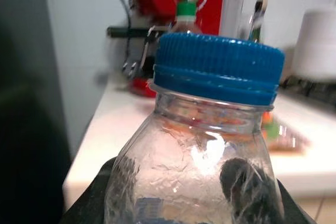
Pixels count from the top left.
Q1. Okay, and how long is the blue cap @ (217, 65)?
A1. Approximately 1.3 inches.

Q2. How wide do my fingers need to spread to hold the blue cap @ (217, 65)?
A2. Approximately 0.6 inches.

